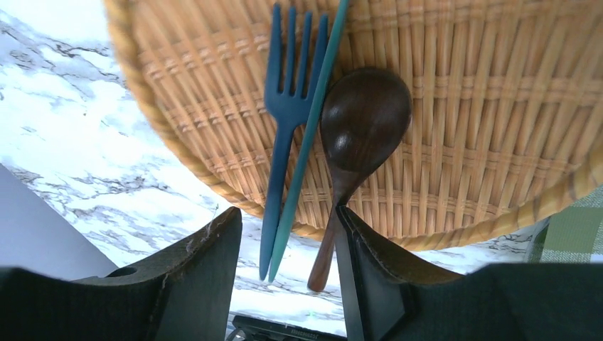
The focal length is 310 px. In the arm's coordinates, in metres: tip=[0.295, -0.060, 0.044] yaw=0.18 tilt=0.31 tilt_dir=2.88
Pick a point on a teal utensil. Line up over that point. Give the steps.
Teal utensil: pixel (285, 223)
Where the gripper would land: (289, 212)
Offset right in the image ≈ 0.000 m
Offset up in the image ≈ -0.002 m
Image right, in the arm's axes = (cos(yaw), sin(yaw)) = (cos(0.18), sin(0.18)) = (0.984, 0.179)
Image up, in the arm's axes = (-sin(yaw), cos(yaw)) = (-0.179, 0.984)
Move = offset right × image right + offset up × image up = 0.000 × (0.984, 0.179) + (-0.002) × (-0.179, 0.984) = (0.000, -0.002) m
Target = tip + move = (0.295, -0.060) + (0.000, -0.002) = (0.295, -0.062) m
Length of the move = √(0.000² + (-0.002)²) = 0.002 m
Lined up already (within 0.02 m)? 0.002 < 0.02, so yes
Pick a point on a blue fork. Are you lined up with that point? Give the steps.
Blue fork: pixel (287, 102)
Where the gripper would land: (289, 212)
Offset right in the image ≈ -0.002 m
Offset up in the image ≈ 0.053 m
Image right, in the arm's axes = (cos(yaw), sin(yaw)) = (cos(0.18), sin(0.18)) = (0.984, 0.179)
Image up, in the arm's axes = (-sin(yaw), cos(yaw)) = (-0.179, 0.984)
Move = offset right × image right + offset up × image up = -0.002 × (0.984, 0.179) + 0.053 × (-0.179, 0.984) = (-0.011, 0.052) m
Target = tip + move = (0.295, -0.060) + (-0.011, 0.052) = (0.284, -0.008) m
Length of the move = √((-0.011)² + 0.052²) = 0.053 m
Lined up (within 0.02 m)? 0.053 ≥ 0.02, so no
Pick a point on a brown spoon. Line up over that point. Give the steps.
Brown spoon: pixel (365, 120)
Where the gripper would land: (289, 212)
Offset right in the image ≈ 0.028 m
Offset up in the image ≈ 0.055 m
Image right, in the arm's axes = (cos(yaw), sin(yaw)) = (cos(0.18), sin(0.18)) = (0.984, 0.179)
Image up, in the arm's axes = (-sin(yaw), cos(yaw)) = (-0.179, 0.984)
Move = offset right × image right + offset up × image up = 0.028 × (0.984, 0.179) + 0.055 × (-0.179, 0.984) = (0.018, 0.059) m
Target = tip + move = (0.295, -0.060) + (0.018, 0.059) = (0.313, -0.001) m
Length of the move = √(0.018² + 0.059²) = 0.062 m
Lined up already (within 0.02 m)? 0.062 ≥ 0.02, so no
